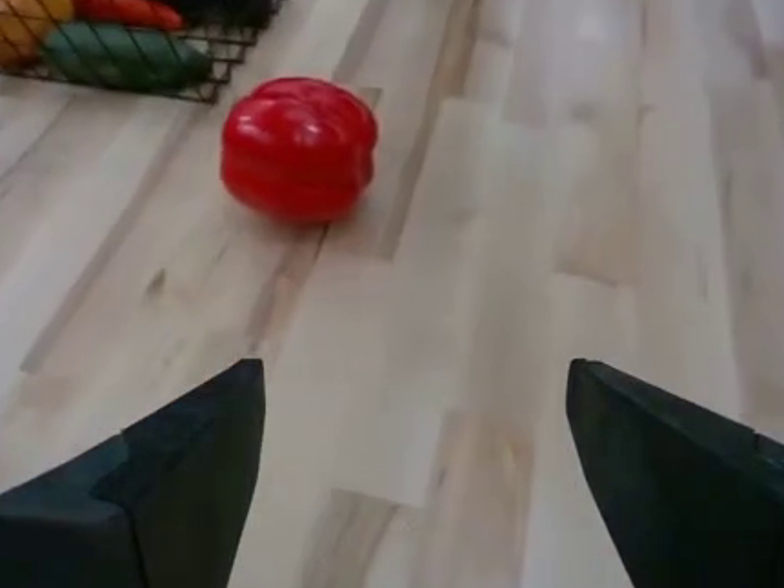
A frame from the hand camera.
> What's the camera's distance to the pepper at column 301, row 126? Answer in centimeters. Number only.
30.7
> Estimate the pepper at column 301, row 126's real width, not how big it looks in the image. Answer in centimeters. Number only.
8.0
